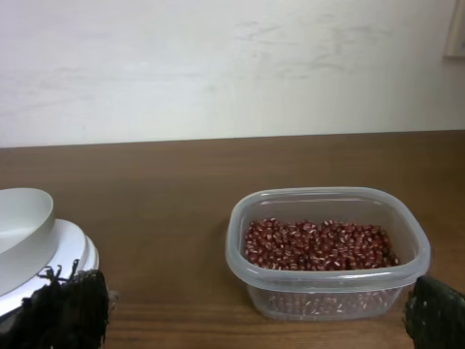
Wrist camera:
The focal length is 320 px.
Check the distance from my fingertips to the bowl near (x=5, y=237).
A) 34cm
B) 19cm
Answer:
A
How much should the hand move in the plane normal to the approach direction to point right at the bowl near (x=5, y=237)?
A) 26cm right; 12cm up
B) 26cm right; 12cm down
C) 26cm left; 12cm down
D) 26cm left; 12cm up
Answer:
C
